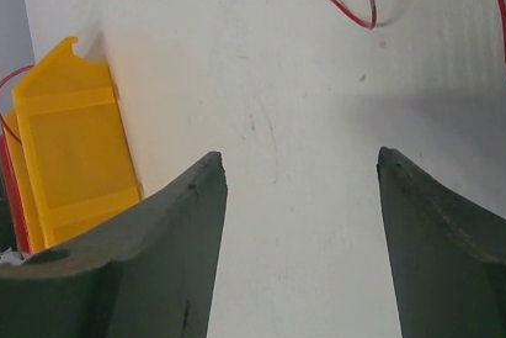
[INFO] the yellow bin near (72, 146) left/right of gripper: left
